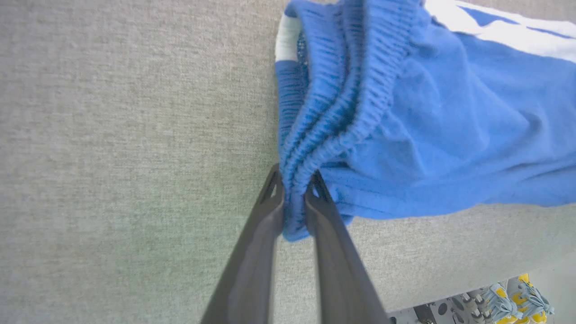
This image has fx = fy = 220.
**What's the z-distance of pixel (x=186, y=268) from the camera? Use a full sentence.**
In camera coordinates, pixel (x=186, y=268) has a depth of 4.6 inches.

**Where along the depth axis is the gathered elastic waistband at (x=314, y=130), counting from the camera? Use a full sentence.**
The gathered elastic waistband at (x=314, y=130) appears at a camera distance of 3.4 inches.

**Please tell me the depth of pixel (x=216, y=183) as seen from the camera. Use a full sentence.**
Pixel (x=216, y=183) is at a depth of 4.5 inches.

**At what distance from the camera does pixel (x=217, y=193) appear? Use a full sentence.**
Pixel (x=217, y=193) has a depth from the camera of 4.5 inches.

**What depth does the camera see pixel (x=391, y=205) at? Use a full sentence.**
The z-distance from the camera to pixel (x=391, y=205) is 5.1 inches.

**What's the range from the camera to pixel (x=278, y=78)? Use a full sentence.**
The range from the camera to pixel (x=278, y=78) is 4.3 inches.

